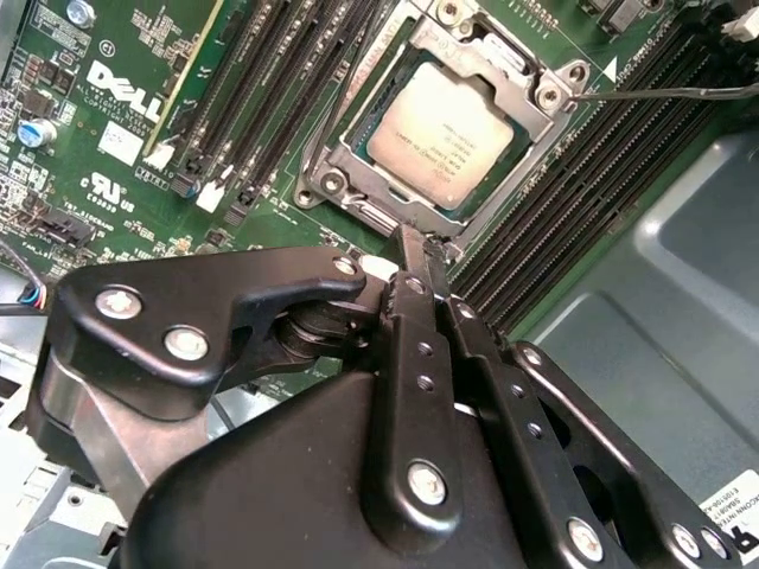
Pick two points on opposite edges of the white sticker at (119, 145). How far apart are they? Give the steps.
True size: about 1.1 cm
Edges: (114, 156), (128, 130)
Apparent size = sqrt((128 - 114)^2 + (156 - 130)^2) = 30 px
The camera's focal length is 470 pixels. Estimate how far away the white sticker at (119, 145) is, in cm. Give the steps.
Distance = focal length * true size / apparent size = 470 * 1.1 / 30 = 17.2 cm
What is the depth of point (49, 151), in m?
0.171
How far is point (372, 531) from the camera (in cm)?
6.0
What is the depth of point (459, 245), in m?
0.195
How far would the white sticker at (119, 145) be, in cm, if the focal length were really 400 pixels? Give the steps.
Distance = focal length * true size / apparent size = 400 * 1.1 / 30 = 14.7 cm
